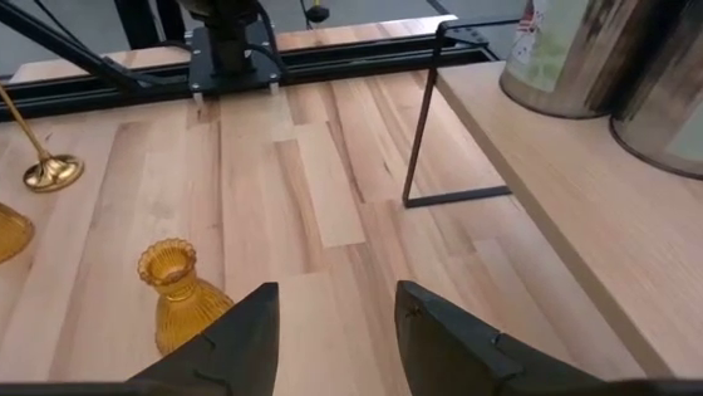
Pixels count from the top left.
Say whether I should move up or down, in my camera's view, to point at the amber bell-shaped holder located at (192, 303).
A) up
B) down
B
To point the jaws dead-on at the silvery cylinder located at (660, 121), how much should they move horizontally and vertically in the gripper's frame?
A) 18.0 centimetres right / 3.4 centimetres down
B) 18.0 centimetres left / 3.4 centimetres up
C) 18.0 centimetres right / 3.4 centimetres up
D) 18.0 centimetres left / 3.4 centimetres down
C
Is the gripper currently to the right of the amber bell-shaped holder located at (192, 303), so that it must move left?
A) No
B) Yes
B
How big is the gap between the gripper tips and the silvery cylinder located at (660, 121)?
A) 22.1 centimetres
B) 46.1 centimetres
A
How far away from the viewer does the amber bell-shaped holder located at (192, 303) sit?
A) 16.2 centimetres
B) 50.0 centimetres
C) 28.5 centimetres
C
